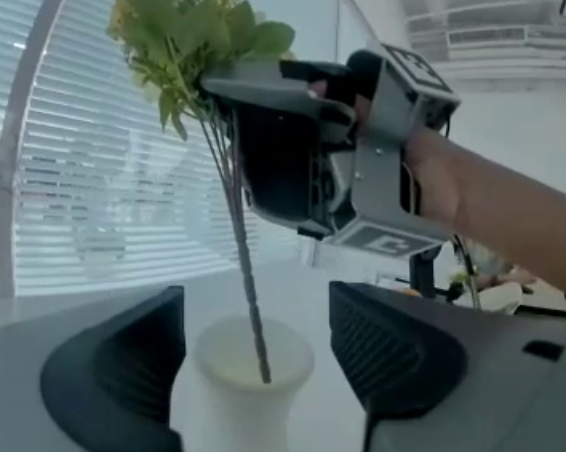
The range from the camera to point <318, 40> is 85.8 cm.
As the crow flies, point <318, 40> to point <344, 18> is 38.8 cm.
Comparing how far point <98, 24> and point <434, 11> are from the camera, the nearer is point <98, 24>.
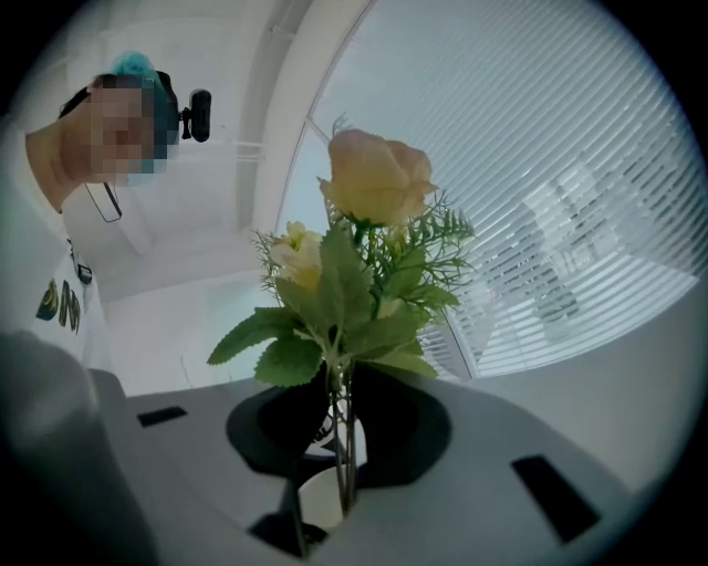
The range from the camera to point <439, 331> is 44.9 cm.
As the crow flies, point <269, 218> to point <208, 215> is 113.7 cm.
Comparing how far point <224, 181> and point <347, 127> are from the camera, the nearer is point <347, 127>.
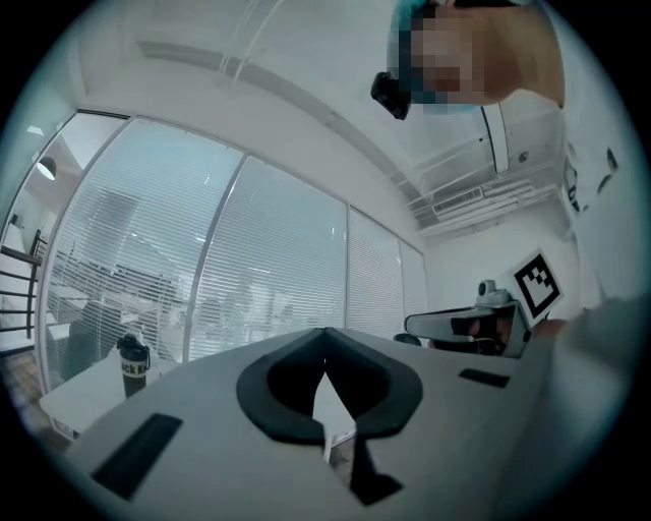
The range from the camera to point <260, 207> is 99.7 cm.
As the crow flies, point <419, 166> to point <367, 132> is 104.5 cm.
Comparing how far point <447, 187> and point <189, 242> are from the camera, the nearer is point <189, 242>.
